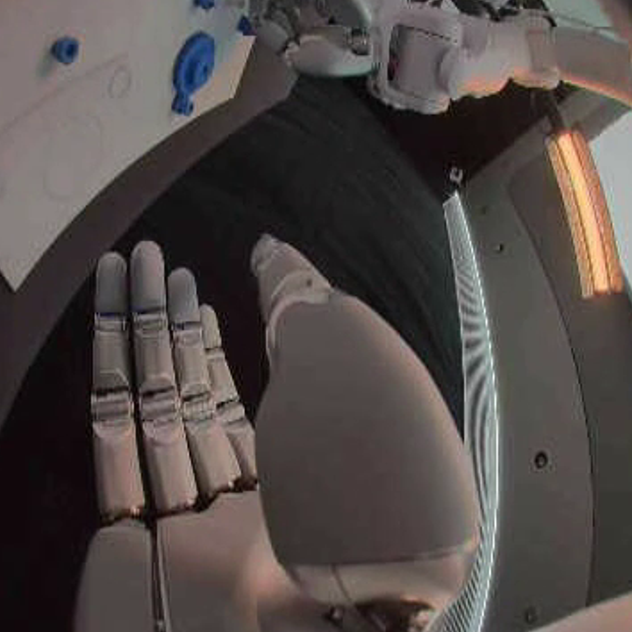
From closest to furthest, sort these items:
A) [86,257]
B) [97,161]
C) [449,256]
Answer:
[97,161] → [86,257] → [449,256]

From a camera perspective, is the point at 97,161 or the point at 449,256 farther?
the point at 449,256

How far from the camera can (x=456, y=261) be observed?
2.227 m

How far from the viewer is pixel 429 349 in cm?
136.2

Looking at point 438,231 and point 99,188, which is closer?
point 99,188

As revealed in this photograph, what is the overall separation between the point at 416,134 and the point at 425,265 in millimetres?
1903

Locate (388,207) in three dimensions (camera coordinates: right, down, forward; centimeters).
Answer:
(52.0, -61.3, 164.0)

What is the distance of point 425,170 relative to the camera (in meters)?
2.892

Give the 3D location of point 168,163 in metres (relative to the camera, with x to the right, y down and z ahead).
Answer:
(-0.213, -0.192, 0.296)

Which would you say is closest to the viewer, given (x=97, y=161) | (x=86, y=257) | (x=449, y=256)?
(x=97, y=161)

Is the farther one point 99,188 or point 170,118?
point 170,118

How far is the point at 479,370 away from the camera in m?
1.505

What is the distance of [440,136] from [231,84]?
10.991 feet

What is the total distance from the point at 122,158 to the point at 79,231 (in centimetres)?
7.9

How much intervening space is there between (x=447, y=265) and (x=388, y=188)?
2.747ft

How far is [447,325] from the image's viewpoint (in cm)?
164.8

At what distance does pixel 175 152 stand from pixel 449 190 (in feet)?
11.783

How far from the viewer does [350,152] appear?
1.608m

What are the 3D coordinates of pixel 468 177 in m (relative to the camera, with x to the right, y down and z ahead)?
(2.125, -1.540, 2.843)

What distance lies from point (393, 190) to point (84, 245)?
6.699ft

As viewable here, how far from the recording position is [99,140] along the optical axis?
0.135 meters

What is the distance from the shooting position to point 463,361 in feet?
5.309

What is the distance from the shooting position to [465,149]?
8.732 feet
